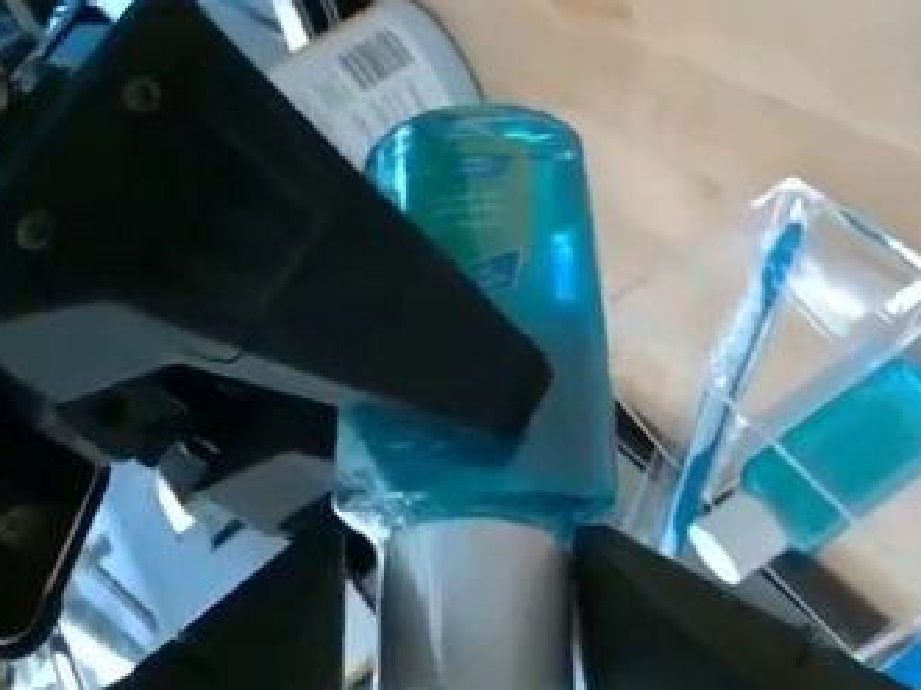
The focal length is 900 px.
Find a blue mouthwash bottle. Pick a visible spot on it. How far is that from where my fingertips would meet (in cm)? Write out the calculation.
Where the fingertips would meet: at (452, 556), depth ≈ 11.0 cm
Blue mouthwash bottle: at (883, 429), depth ≈ 28.4 cm
Forward = object depth - fingertip depth = 28.4 - 11.0 = 17.4 cm
Right of the fingertips ≈ 15.3 cm
Down from the fingertips ≈ -0.9 cm
Distance = sqrt(forward^2 + right^2 + down^2) = sqrt(17.4^2 + 15.3^2 + (-0.9)^2) = 23.2 cm
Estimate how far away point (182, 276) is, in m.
0.121
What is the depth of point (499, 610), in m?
0.098
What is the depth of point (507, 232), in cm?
11.8
